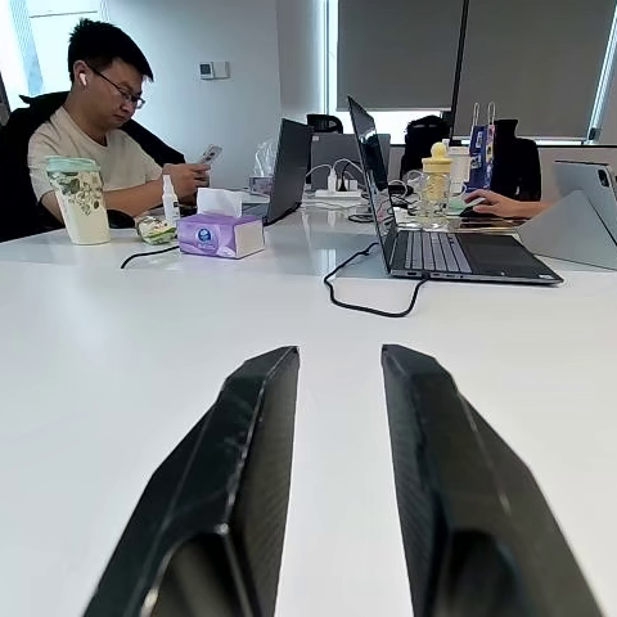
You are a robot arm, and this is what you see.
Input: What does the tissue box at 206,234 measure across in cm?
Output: approx. 7.0cm
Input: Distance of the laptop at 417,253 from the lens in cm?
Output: approx. 66.3cm
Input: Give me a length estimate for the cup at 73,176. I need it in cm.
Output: approx. 15.0cm
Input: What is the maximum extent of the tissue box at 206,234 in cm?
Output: approx. 14.5cm
